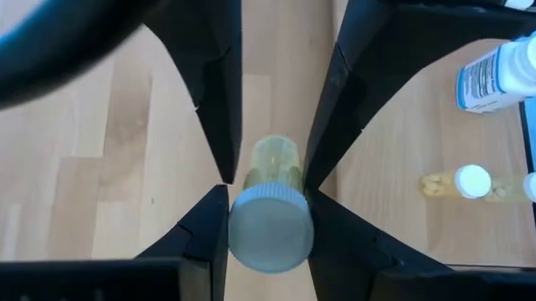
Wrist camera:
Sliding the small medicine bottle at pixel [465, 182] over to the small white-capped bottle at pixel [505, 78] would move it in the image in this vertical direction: up.
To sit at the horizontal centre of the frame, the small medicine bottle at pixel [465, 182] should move left.
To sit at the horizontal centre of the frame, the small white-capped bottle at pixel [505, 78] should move left.
